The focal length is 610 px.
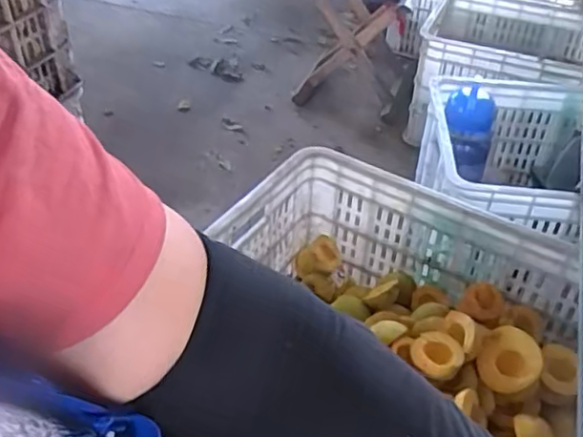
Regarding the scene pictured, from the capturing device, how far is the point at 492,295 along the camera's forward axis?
89.1 centimetres

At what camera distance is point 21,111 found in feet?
0.720

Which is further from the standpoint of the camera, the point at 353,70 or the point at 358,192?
the point at 353,70

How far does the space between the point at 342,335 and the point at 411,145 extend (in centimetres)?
123.9

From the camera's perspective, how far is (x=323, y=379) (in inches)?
12.05

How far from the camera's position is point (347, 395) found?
0.995ft

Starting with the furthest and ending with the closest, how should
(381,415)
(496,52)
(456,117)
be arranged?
1. (496,52)
2. (456,117)
3. (381,415)

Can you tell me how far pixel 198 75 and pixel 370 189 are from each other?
1.030 metres

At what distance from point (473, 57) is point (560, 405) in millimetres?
809

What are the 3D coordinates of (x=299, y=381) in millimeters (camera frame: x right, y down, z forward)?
(4, 82, 307)

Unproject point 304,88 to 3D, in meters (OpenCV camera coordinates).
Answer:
(0.038, -0.362, 1.685)

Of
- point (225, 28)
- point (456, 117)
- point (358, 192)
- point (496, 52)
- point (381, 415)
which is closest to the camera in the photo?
point (381, 415)

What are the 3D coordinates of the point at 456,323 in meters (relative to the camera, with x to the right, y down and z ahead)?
(0.217, 0.139, 0.799)

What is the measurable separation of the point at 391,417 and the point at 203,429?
99 mm

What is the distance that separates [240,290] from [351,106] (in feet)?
4.421

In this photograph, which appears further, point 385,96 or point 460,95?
point 385,96

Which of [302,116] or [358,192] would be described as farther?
[302,116]

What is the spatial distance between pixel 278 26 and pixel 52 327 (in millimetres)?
1965

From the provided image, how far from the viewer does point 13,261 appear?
0.721 feet

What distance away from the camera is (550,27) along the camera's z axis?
61.71 inches

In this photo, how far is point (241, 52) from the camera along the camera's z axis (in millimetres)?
1929

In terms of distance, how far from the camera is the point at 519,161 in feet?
4.213

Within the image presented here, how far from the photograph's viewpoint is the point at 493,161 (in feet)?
4.233
